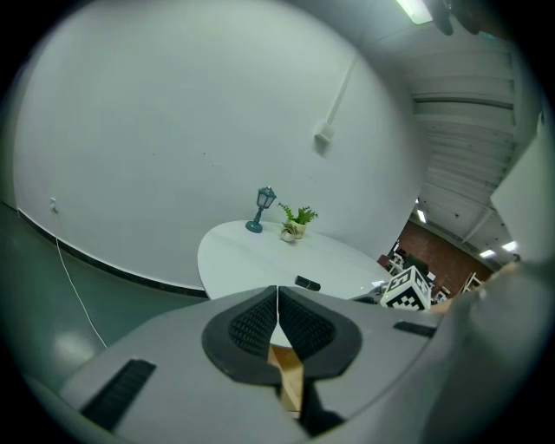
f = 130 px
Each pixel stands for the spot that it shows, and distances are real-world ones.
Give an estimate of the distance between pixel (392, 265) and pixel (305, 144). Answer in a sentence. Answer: The distance is about 410.4 cm.
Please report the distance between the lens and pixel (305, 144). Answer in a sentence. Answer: It's about 65.8 cm away.
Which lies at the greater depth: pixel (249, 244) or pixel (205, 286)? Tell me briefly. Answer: Pixel (249, 244).
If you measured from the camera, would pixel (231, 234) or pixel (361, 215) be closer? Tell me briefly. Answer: Pixel (231, 234), I think.
